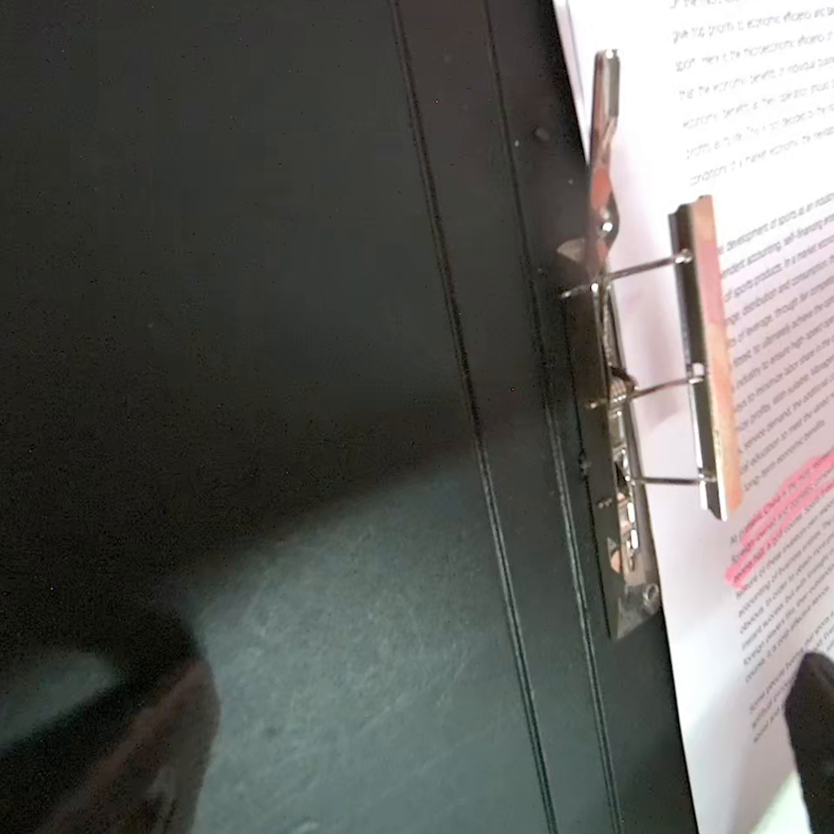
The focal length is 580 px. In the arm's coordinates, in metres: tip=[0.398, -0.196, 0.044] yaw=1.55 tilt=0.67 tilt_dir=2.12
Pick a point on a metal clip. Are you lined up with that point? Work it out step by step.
Metal clip: at (617, 412)
Going straight down, the gripper lands at: (401, 616)
Offset right in the picture ≈ 0.058 m
Offset up in the picture ≈ 0.033 m
Picture right, in the arm's axes = (cos(yaw), sin(yaw)) = (cos(1.55), sin(1.55)) = (0.021, 1.000)
Picture up, in the arm's axes = (-sin(yaw), cos(yaw)) = (-1.000, 0.021)
Move = offset right * picture right + offset up * picture up = 0.058 * (0.021, 1.000) + 0.033 * (-1.000, 0.021) = (-0.032, 0.059) m
New position = tip + move = (0.398, -0.196) + (-0.032, 0.059) = (0.366, -0.137) m
Length of the move = sqrt((-0.032)^2 + 0.059^2) = 0.067 m
Lined up (within 0.02 m)? 0.067 >= 0.02, so no
